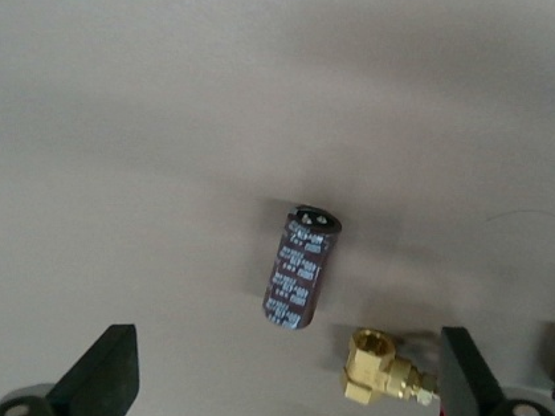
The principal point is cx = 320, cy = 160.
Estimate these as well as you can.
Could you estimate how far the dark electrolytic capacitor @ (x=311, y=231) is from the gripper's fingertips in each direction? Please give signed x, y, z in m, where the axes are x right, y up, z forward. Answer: (0.006, 0.027, 0.096)
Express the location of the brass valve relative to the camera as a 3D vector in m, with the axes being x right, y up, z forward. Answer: (0.032, -0.120, 0.289)
